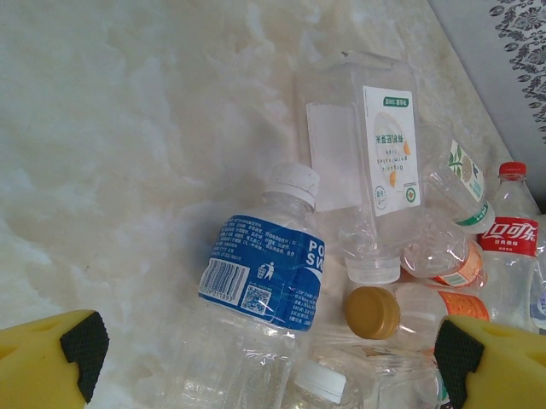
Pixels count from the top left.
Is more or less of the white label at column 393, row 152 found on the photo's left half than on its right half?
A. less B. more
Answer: A
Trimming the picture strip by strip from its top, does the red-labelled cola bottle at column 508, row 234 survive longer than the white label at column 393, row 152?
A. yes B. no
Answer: A
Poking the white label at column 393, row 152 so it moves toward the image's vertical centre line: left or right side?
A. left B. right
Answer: B
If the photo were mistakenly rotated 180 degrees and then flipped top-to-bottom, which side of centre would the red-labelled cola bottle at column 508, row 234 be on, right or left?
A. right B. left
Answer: B
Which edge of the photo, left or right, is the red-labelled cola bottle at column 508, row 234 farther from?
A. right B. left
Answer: B
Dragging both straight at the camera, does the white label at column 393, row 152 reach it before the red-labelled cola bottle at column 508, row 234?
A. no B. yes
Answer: B
